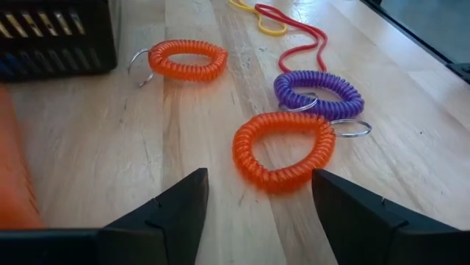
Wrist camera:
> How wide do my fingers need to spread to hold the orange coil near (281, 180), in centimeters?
It's about 5.0 cm across.
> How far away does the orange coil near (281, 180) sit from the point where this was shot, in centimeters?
10.9 cm, roughly.
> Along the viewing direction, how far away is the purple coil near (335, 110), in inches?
The camera is 5.5 in from the purple coil near (335, 110).
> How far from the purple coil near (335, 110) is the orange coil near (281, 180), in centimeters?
I get 6.0 cm.
